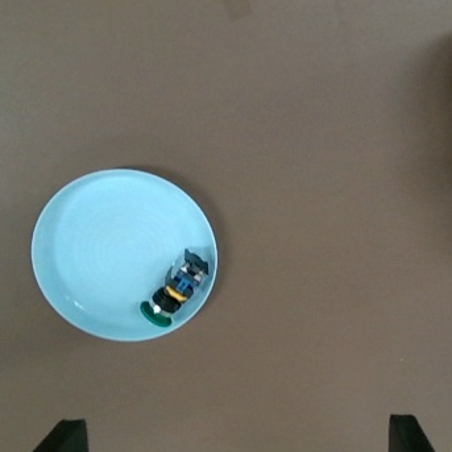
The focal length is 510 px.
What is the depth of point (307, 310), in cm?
57.5
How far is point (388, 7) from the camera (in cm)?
48.9
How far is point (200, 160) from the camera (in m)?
0.515
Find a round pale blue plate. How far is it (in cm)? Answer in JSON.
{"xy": [110, 235], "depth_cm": 52.8}
